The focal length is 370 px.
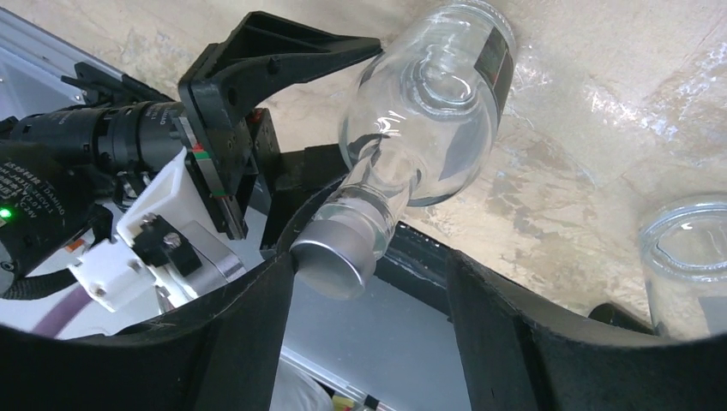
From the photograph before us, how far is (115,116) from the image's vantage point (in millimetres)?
205

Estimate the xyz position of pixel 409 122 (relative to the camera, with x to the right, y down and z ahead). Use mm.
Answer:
(18, -41, 175)

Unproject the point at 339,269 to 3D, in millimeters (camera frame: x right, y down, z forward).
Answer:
(-11, 20, 125)

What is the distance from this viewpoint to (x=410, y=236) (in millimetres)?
461

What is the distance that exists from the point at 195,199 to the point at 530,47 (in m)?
0.26

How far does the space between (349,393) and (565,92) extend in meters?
0.79

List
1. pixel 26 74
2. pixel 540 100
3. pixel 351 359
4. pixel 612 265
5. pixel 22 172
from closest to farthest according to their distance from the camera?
1. pixel 22 172
2. pixel 540 100
3. pixel 612 265
4. pixel 26 74
5. pixel 351 359

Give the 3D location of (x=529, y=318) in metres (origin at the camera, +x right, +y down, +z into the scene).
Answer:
(0.032, 0.022, 0.075)

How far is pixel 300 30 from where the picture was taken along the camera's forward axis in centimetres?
22.4

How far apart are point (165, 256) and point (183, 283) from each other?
1.4 cm

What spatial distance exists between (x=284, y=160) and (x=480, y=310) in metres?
0.21

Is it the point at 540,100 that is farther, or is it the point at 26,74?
the point at 26,74

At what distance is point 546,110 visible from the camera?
309mm

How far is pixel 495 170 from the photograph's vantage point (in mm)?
364

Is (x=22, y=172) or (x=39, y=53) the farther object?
(x=39, y=53)

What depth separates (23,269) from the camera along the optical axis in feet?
0.51

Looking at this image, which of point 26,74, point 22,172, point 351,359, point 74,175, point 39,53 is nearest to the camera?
point 22,172

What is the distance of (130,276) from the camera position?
0.18 metres

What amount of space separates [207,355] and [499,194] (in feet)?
1.16

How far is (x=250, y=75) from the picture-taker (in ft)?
0.55

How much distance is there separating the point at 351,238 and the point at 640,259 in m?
0.36

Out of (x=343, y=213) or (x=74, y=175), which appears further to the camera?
(x=74, y=175)

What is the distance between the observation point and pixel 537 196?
14.32 inches
